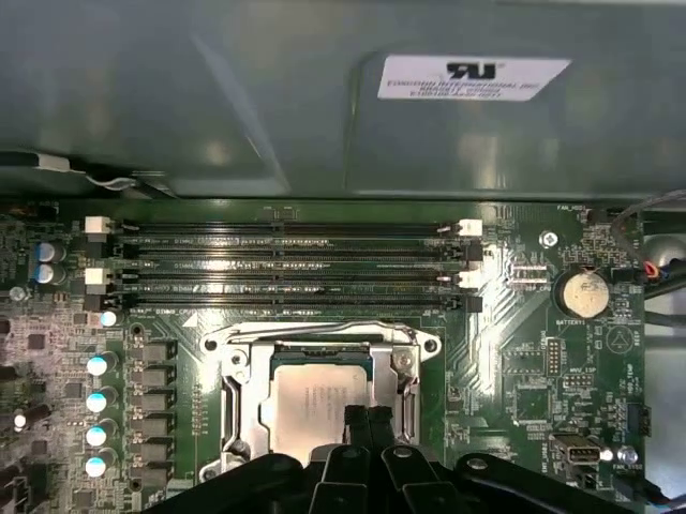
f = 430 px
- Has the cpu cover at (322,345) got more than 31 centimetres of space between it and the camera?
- No.
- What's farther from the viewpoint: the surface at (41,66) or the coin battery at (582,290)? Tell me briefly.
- The coin battery at (582,290) is the more distant one.
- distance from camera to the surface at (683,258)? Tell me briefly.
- That's 20.0 centimetres.
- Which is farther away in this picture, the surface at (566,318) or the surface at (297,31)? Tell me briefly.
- It would be the surface at (566,318).
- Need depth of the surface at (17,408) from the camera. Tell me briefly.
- It's 17.4 centimetres away.
